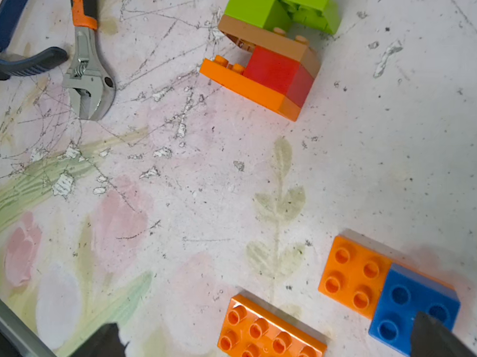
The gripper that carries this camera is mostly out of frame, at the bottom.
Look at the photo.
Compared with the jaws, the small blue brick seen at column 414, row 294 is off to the right.
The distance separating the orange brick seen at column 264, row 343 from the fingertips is 11.9 centimeters.
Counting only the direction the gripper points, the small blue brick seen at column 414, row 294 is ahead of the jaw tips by 4.7 centimeters.
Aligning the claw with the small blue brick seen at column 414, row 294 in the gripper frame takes 6.8 centimeters to the right and 3.5 centimeters down.
